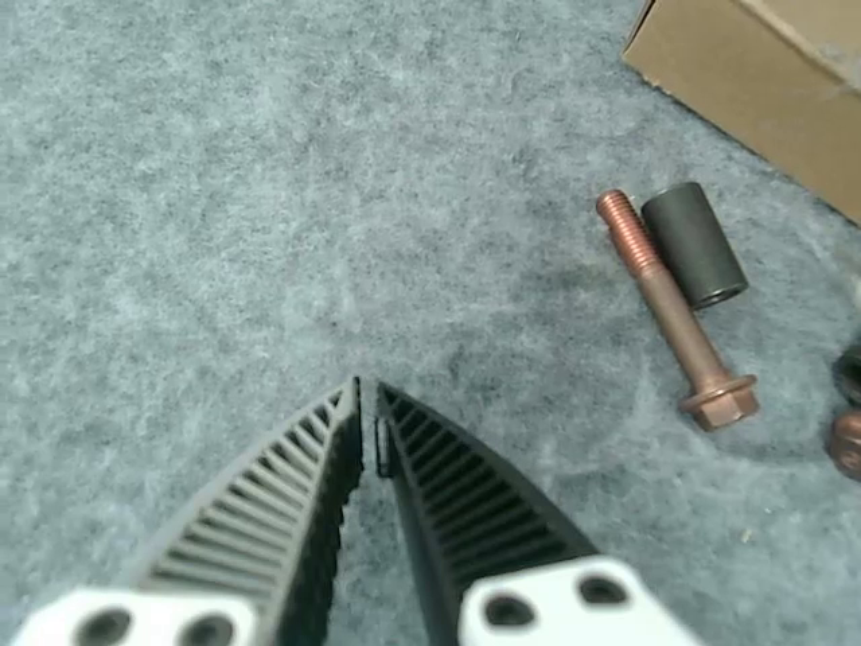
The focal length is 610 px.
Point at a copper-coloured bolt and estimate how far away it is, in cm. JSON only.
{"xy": [844, 447], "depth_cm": 16.2}
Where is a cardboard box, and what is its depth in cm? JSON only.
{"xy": [767, 67], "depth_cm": 17.8}
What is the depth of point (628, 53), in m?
0.209
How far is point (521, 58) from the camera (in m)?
0.218
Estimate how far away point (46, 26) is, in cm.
20.9
